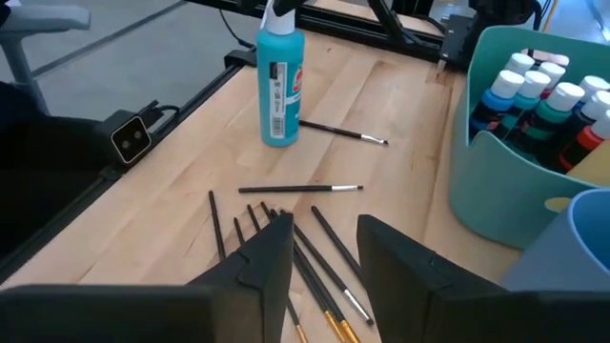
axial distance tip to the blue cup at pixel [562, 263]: 70 millimeters
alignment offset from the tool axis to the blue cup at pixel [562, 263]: 158 millimeters right; 68 millimeters down
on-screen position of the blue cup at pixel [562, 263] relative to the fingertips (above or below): below
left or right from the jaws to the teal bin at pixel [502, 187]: right
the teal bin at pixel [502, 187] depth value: 263 millimeters
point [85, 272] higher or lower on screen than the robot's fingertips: lower
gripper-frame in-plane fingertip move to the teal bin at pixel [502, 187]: 161 millimeters right; 47 millimeters down
